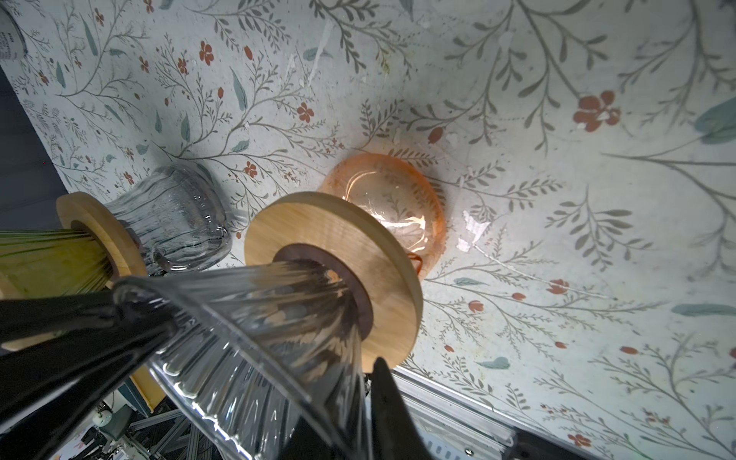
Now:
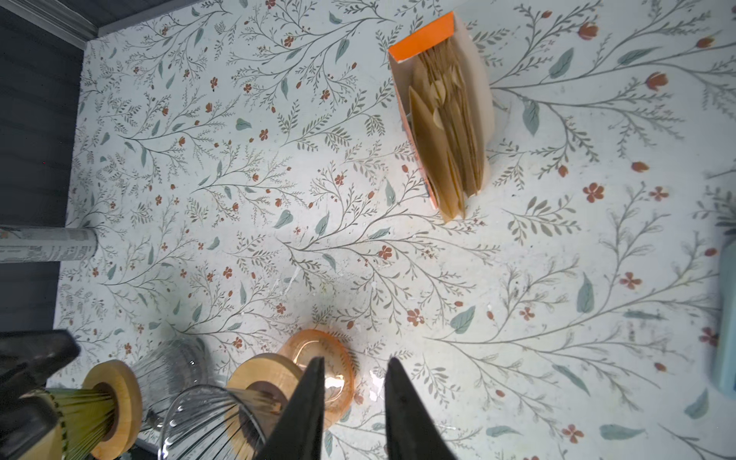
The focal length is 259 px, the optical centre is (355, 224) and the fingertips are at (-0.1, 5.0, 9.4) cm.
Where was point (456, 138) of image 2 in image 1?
out of view
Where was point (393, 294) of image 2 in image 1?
[554, 62]
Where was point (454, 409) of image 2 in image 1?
[620, 274]
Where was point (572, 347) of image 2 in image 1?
out of view
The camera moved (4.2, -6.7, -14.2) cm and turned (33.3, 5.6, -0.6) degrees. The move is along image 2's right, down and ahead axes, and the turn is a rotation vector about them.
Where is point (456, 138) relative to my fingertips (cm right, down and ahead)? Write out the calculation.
Same point in image 1: out of view, so can't triangulate
Depth by eye ≈ 22.0 cm
Right of the camera ≈ 8.7 cm
Down from the camera ≈ -6.8 cm
From the fingertips = (right, down, depth) - fingertips = (8.7, -6.8, 22.0) - (-0.1, 5.0, 9.4) = (8.8, -11.8, 12.6) cm
Between the fingers? no
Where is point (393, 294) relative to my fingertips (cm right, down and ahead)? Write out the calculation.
Same point in image 1: (554, 62)
Lens distortion: small
Corrected for the turn = (554, 62) rotated by (-33.3, -5.6, 0.6) degrees = (492, 235)
Parallax in x = 492 - 393 = 99 px
Pixels from centre = 492 - 355 = 137 px
Depth = (focal length · move right - pixels from centre · move ahead) / parallax = (259 · 4.2 - 137 · (-14.2)) / 99 = (1087.8 - (-1945.4)) / 99 = 3033.2 / 99 = 30.6 cm
Right of the camera ≈ 4.6 cm
Down from the camera ≈ 7.9 cm
From the fingertips = (right, down, depth) - fingertips = (4.6, 7.9, 30.6) - (-0.1, 5.0, 9.4) = (4.7, 2.9, 21.2) cm
Between the fingers? no
